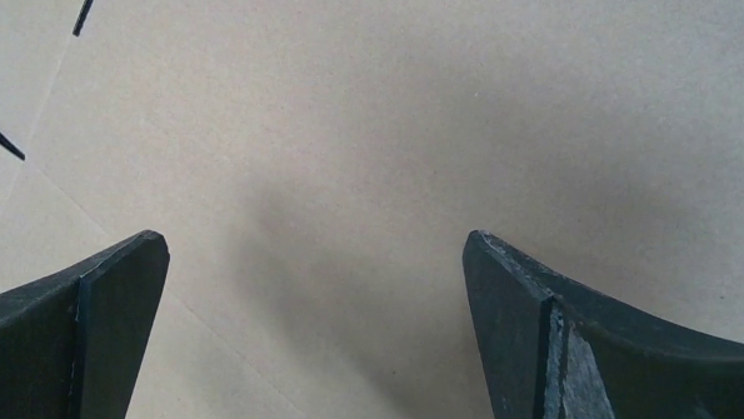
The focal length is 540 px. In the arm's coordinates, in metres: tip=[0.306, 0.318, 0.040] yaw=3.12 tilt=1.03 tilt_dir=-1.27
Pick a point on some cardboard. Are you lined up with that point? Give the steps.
Cardboard: at (395, 61)
Spot straight below the gripper: (350, 241)
Error right in the image ~ 0.018 m
Error up in the image ~ 0.055 m
Image right, in the arm's axes = (cos(yaw), sin(yaw)) = (cos(3.12), sin(3.12)) = (-1.000, 0.022)
Image up, in the arm's axes = (-sin(yaw), cos(yaw)) = (-0.022, -1.000)
Move = error right * image right + error up * image up = 0.018 * (-1.000, 0.022) + 0.055 * (-0.022, -1.000) = (-0.019, -0.055) m
Target = tip + move = (0.306, 0.318) + (-0.019, -0.055) = (0.287, 0.263) m
Length of the move = sqrt((-0.019)**2 + (-0.055)**2) = 0.058 m
Lined up (within 0.02 m)? 0.058 >= 0.02, so no
